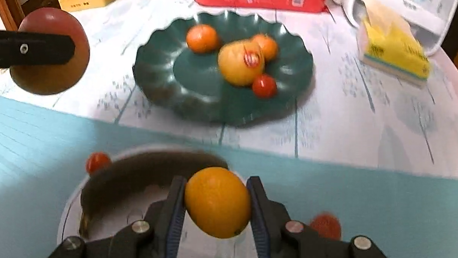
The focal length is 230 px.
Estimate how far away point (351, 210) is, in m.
0.187
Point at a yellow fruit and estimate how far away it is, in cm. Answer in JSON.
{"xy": [216, 197], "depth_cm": 9.4}
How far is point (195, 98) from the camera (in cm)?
27.6
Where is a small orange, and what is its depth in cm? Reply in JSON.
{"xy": [201, 39], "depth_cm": 31.0}
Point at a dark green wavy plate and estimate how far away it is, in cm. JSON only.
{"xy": [180, 81], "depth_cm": 30.0}
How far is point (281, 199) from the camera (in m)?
0.202
